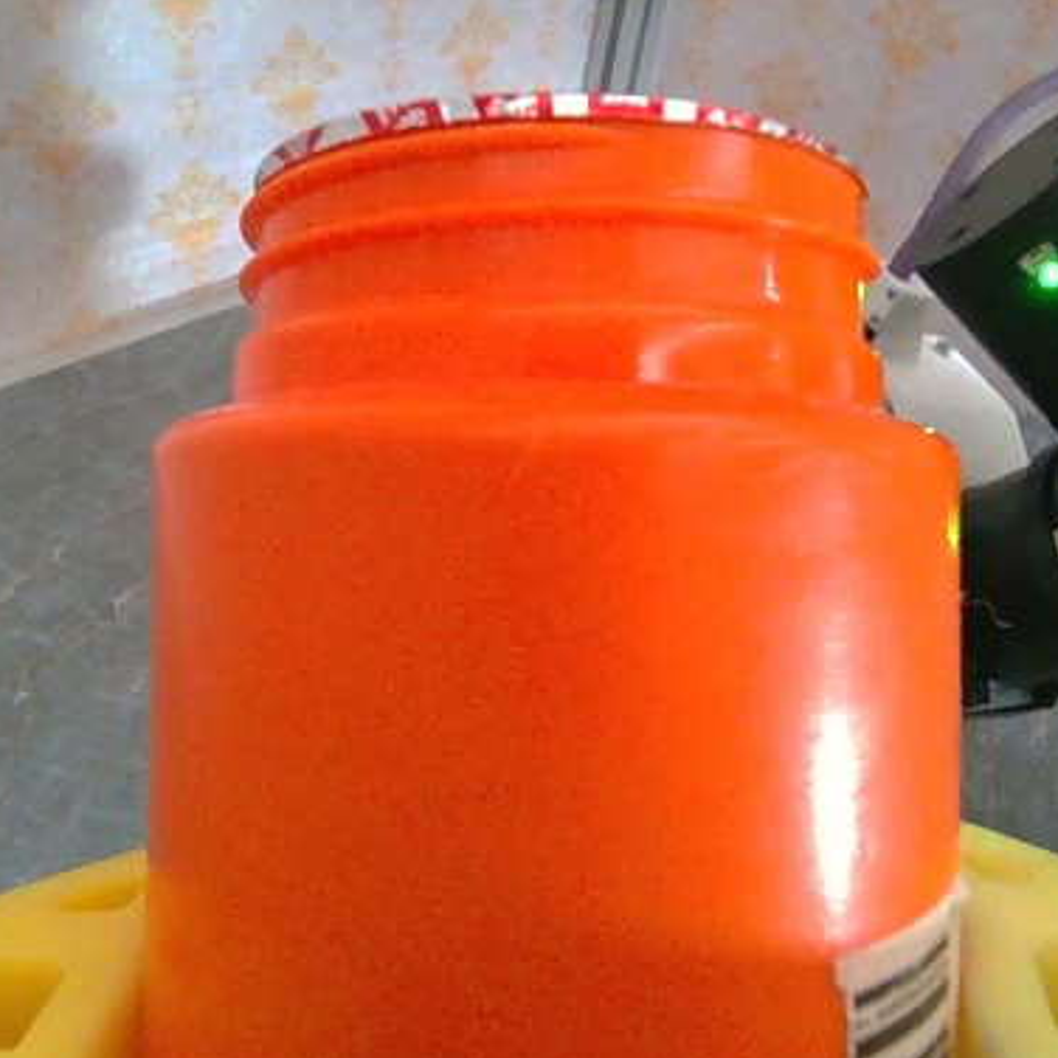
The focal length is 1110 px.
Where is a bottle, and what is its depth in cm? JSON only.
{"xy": [555, 637], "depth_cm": 5.3}
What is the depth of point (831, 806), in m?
0.055
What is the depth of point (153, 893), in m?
0.064
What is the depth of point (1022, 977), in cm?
6.3
